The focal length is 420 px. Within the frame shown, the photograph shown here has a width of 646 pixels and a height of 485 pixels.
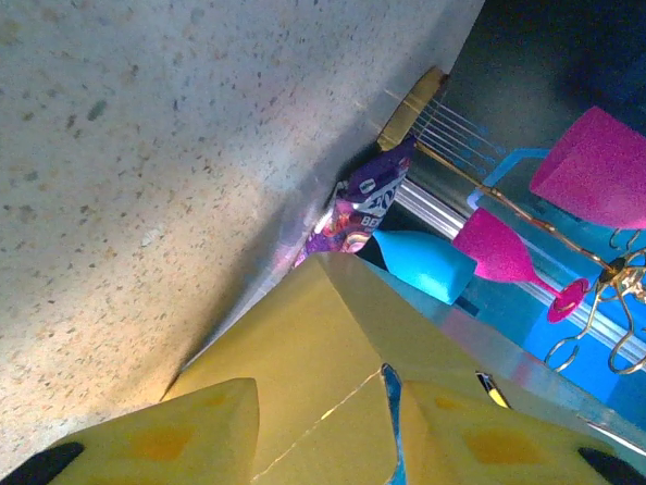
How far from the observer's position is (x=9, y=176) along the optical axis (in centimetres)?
8.6

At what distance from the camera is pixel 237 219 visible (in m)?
0.219

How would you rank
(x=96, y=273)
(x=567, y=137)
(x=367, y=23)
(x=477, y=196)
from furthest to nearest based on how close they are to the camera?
1. (x=477, y=196)
2. (x=567, y=137)
3. (x=367, y=23)
4. (x=96, y=273)

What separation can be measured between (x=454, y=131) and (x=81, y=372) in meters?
0.644

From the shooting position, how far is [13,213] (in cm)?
9.2

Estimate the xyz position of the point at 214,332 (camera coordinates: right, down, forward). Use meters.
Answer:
(-0.085, 0.070, 0.330)

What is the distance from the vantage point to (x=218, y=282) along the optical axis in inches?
10.09

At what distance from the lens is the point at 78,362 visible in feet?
0.532

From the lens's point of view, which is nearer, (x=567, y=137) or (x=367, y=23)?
(x=367, y=23)

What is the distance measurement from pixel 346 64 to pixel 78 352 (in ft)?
0.582

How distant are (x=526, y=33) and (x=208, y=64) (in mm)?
472

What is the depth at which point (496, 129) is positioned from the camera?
2.045 feet

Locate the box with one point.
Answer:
(301,357)

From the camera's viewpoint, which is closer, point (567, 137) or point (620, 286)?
point (567, 137)

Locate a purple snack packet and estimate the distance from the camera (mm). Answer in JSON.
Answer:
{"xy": [356, 204], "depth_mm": 392}

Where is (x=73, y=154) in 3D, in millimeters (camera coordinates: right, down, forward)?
(-57, -20, 97)

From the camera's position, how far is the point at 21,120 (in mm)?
80

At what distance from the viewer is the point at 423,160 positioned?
2.644 feet

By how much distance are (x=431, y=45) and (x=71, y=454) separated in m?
0.383
